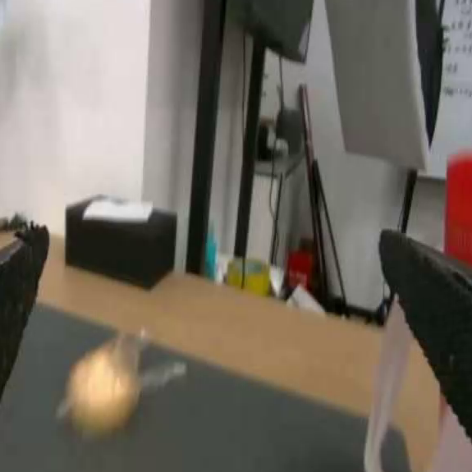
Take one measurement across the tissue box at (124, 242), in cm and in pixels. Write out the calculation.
Real size ≈ 22.6 cm
Opposite edges: (66, 230), (174, 253)
Apparent size = √((174 − 66)² + (253 − 230)²) = 110 px
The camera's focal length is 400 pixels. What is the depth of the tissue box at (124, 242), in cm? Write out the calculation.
Depth = focal length × real size ÷ apparent size = 400 × 22.6 ÷ 110 = 82.2 cm
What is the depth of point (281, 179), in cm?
198.6
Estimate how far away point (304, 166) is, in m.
3.01
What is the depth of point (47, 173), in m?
0.99
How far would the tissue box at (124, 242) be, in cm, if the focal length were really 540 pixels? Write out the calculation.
Depth = focal length × real size ÷ apparent size = 540 × 22.6 ÷ 110 = 110.9 cm
